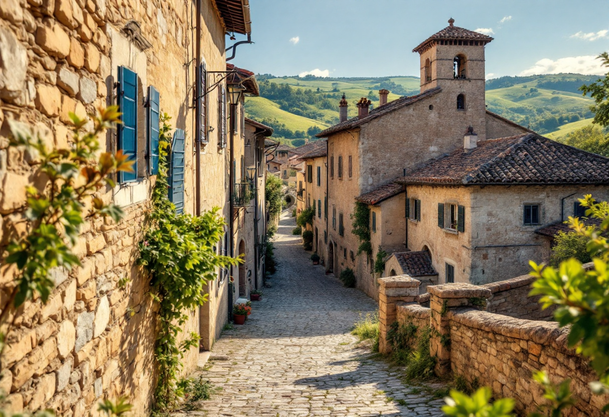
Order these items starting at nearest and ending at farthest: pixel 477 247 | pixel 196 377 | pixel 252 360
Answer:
pixel 196 377 → pixel 252 360 → pixel 477 247

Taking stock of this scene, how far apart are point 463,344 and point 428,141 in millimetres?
18433

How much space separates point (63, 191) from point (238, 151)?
56.4 ft

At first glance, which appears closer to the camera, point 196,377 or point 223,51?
point 196,377

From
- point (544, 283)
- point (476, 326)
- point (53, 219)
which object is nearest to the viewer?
point (544, 283)

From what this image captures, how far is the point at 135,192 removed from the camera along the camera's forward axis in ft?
17.0

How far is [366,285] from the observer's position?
81.2ft

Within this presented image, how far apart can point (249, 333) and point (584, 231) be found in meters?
12.4

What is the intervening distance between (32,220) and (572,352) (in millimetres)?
5063

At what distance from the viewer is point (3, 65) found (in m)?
2.47

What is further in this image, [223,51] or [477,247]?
[477,247]

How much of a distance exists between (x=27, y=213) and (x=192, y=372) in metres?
7.51

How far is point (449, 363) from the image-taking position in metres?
8.28

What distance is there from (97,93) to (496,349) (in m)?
5.82

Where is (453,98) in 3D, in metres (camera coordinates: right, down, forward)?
(7.63, -5.61, 25.25)

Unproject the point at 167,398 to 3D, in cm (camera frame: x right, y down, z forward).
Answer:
(-182, 252, 656)

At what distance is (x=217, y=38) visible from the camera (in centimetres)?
1266

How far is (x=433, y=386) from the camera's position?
8016mm

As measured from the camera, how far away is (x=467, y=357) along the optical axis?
7648mm

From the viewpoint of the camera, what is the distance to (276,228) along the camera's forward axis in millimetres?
43125

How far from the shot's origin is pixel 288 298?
22.6 meters

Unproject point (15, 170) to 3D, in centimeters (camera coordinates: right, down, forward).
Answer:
(-155, -20, 266)

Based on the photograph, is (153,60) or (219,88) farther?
(219,88)
